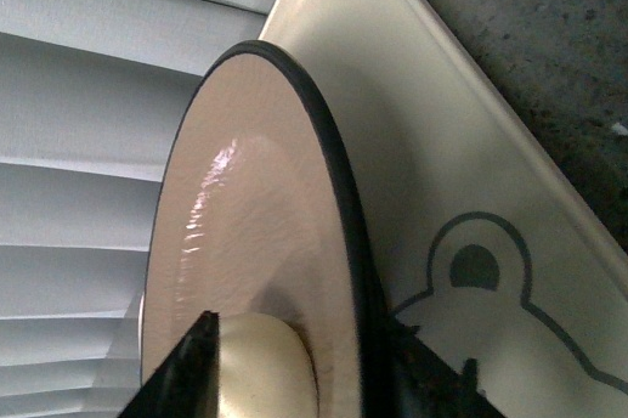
1. Give the depth of the white tray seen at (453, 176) relative to the camera.
Around 14.0 cm.
2. Checking alignment with the white tray: does the arm go left or right?
Right.
3. Gripper frame: the white tray's up/down offset from the tool axis?
Up: 1.0 cm.
